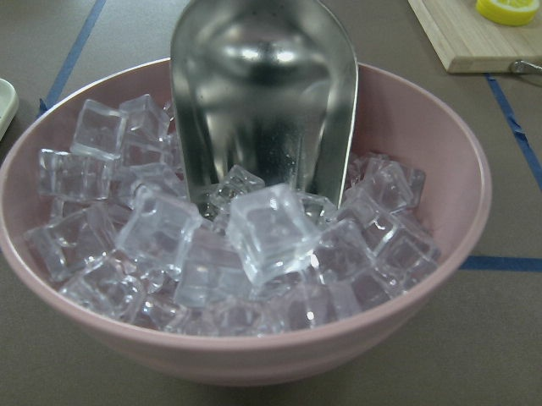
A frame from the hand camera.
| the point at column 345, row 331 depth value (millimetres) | 117 |
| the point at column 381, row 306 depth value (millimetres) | 121 |
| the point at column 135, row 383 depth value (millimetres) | 208 |
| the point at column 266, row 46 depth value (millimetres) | 210 |
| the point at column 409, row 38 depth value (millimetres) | 412 |
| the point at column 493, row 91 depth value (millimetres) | 367 |
